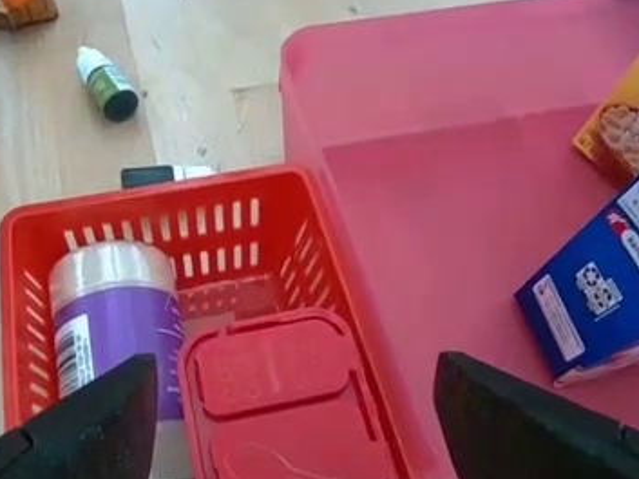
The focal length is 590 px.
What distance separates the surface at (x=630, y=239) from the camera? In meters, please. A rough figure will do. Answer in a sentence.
The surface at (x=630, y=239) appears at a camera distance of 0.20 m.
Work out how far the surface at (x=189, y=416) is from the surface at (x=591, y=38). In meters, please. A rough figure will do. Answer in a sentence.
As the crow flies, the surface at (x=189, y=416) to the surface at (x=591, y=38) is 0.27 m.
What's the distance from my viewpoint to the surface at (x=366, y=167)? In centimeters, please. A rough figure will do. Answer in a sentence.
From the lens, the surface at (x=366, y=167) is about 30 cm away.
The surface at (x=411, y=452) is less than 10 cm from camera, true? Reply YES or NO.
NO.
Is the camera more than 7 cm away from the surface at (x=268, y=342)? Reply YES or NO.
YES.
